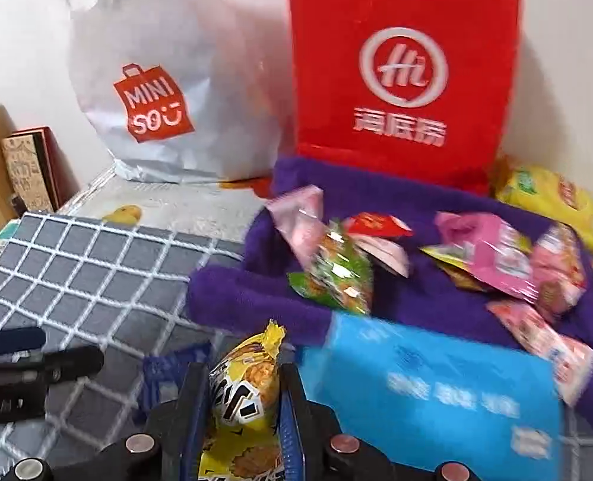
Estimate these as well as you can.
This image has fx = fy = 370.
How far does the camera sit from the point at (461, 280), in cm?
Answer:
29.4cm.
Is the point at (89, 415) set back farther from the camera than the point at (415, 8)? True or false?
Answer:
False.
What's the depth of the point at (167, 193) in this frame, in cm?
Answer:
43.1cm.
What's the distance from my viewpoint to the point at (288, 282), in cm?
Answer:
30.5cm.
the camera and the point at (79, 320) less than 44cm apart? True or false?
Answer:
True.
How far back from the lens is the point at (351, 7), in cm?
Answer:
30.3cm.
